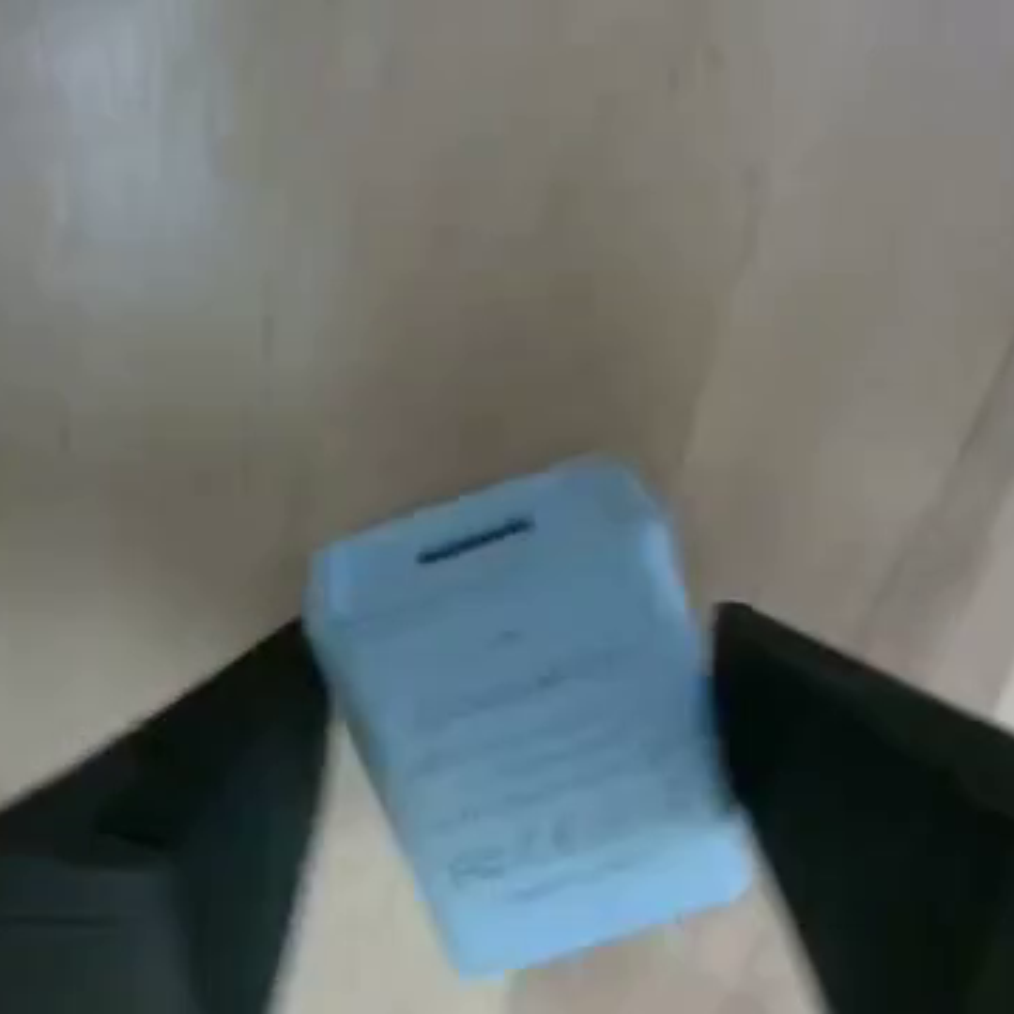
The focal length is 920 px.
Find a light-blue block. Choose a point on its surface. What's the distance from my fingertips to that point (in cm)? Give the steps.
Where the fingertips would meet: at (543, 659), depth ≈ 10.9 cm
Light-blue block: at (530, 702), depth ≈ 8.8 cm
Forward = object depth - fingertip depth = 8.8 - 10.9 = -2.1 cm
Right of the fingertips ≈ -0.3 cm
Down from the fingertips ≈ 0.1 cm
Straight-line distance = √(forward² + right² + down²) = √((-2.1)² + (-0.3)² + 0.1²) = 2.1 cm
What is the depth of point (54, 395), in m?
0.094
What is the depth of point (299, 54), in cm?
8.5
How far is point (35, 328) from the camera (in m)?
0.091
